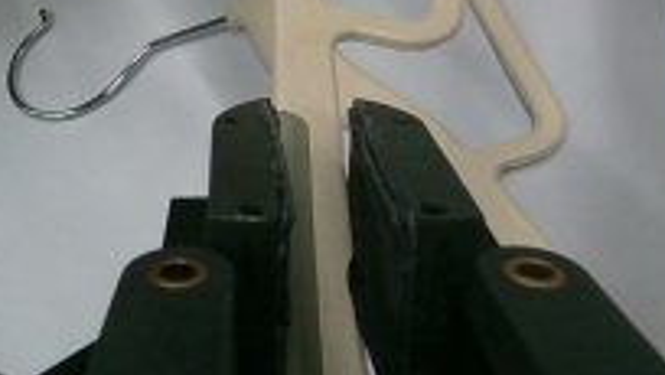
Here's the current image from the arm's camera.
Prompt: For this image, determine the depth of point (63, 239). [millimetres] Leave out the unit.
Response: 188

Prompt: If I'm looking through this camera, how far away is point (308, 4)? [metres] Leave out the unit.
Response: 0.120

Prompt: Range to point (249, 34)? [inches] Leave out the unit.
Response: 8.4

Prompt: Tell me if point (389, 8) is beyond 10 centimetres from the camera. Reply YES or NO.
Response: YES

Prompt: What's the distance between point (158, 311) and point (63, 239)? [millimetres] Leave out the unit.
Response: 137

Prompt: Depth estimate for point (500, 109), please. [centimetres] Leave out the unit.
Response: 18.7

